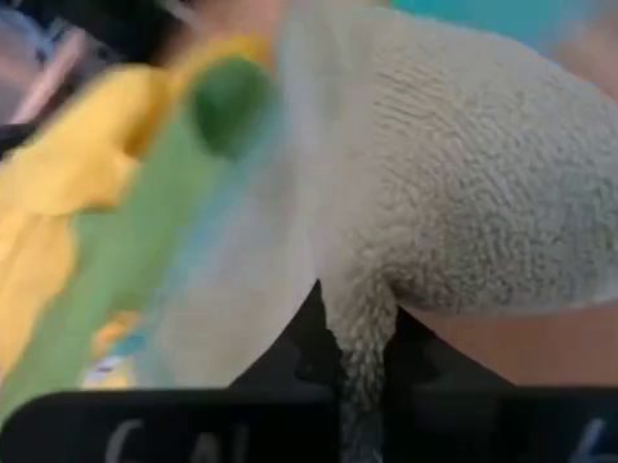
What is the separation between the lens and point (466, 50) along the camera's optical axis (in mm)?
108

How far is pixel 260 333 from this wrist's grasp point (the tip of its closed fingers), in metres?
0.085

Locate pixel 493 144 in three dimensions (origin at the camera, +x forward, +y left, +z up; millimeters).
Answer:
(93, -42, 20)

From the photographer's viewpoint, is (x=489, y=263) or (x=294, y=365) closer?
(x=294, y=365)

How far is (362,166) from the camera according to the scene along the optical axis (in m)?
0.095

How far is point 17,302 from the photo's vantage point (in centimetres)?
37.8

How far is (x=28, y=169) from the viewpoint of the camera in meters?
0.351

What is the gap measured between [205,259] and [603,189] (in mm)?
173

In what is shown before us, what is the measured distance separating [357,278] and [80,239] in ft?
0.906

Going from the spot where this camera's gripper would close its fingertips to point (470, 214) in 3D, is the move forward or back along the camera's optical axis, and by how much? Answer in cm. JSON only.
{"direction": "back", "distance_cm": 1.9}

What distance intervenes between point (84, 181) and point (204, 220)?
0.170m

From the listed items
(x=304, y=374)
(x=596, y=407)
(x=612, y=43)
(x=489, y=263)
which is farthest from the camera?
(x=612, y=43)

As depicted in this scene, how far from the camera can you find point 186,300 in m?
0.217

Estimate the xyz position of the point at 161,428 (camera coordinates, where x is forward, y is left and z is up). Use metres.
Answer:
(0.035, 0.013, -0.017)

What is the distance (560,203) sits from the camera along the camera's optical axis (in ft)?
0.297

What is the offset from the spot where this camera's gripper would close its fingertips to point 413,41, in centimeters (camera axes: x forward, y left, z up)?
(0.4, -1.7, 7.0)

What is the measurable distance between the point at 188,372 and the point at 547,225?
171 mm

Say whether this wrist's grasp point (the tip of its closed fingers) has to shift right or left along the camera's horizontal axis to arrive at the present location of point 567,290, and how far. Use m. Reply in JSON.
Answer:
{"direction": "right", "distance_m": 0.048}

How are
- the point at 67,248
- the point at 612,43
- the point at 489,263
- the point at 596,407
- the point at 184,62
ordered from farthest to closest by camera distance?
1. the point at 67,248
2. the point at 184,62
3. the point at 612,43
4. the point at 489,263
5. the point at 596,407

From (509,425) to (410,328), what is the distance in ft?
0.137

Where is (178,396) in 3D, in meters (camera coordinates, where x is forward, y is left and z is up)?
(0.035, 0.011, -0.014)

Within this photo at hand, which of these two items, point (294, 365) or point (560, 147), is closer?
point (294, 365)

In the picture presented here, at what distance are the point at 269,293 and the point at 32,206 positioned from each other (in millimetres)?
298

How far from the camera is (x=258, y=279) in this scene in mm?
193

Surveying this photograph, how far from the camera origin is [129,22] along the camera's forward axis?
0.338 metres

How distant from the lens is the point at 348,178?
9.4 centimetres

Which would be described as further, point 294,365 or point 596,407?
point 294,365
